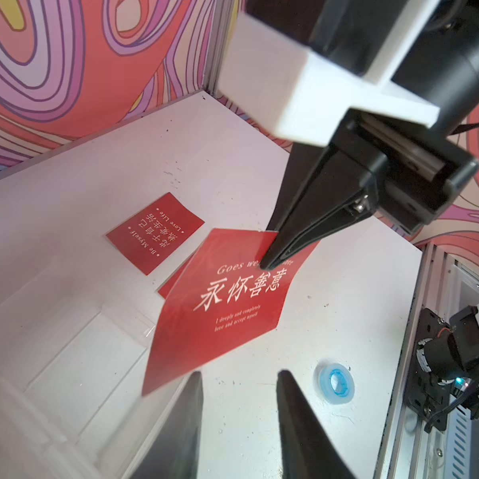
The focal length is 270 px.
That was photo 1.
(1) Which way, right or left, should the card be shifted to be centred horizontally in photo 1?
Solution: right
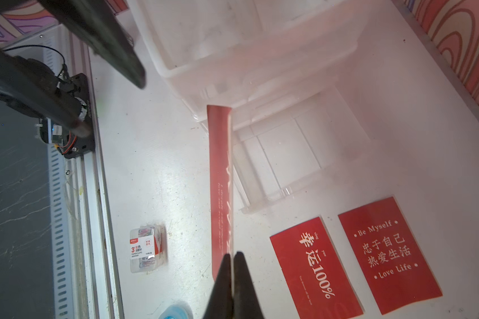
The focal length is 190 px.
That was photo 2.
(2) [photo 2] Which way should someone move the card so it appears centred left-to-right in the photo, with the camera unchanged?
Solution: left
